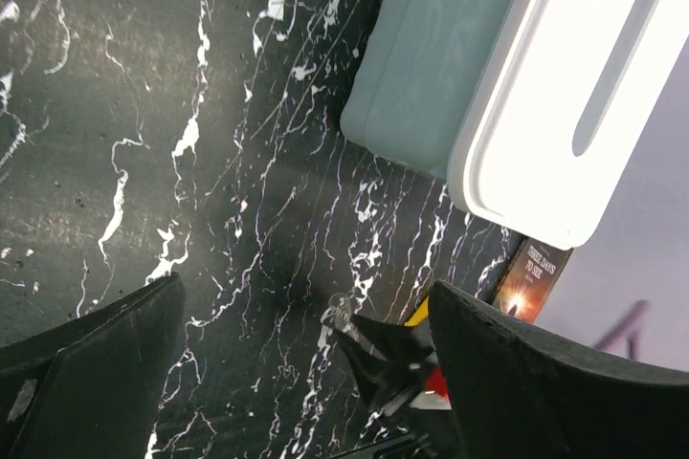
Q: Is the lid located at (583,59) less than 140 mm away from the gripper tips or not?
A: nope
